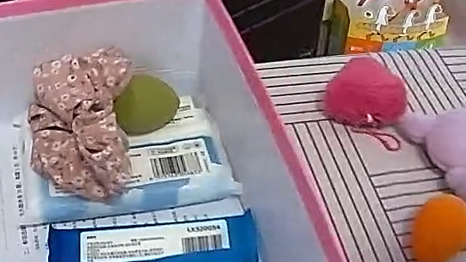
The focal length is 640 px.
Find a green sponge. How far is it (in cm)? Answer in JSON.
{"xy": [148, 106], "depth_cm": 43.0}
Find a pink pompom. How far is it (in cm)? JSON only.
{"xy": [364, 91], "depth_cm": 46.1}
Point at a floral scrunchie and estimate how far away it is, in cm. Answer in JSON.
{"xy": [79, 138], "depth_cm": 38.1}
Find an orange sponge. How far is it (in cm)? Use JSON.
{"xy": [442, 228], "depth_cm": 38.8}
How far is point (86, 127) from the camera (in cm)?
38.2
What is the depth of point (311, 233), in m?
0.31
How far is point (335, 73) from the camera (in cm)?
52.4
